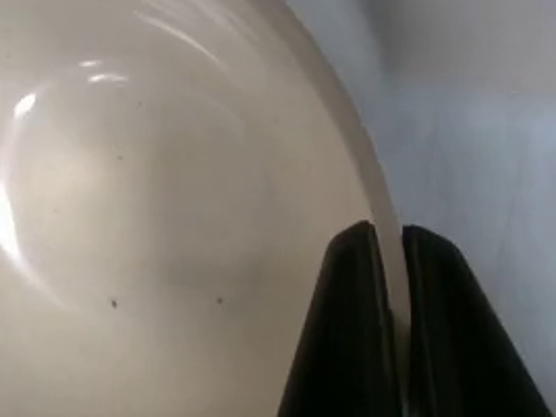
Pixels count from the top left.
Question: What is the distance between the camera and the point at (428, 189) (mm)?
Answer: About 726 mm

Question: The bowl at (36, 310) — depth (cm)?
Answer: About 17.2 cm

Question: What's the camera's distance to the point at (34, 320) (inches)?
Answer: About 6.8 in

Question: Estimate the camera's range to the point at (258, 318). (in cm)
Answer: About 15.6 cm

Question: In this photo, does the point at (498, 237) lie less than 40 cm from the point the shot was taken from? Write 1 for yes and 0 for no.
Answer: 0

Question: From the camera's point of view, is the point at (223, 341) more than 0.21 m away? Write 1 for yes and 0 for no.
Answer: 0

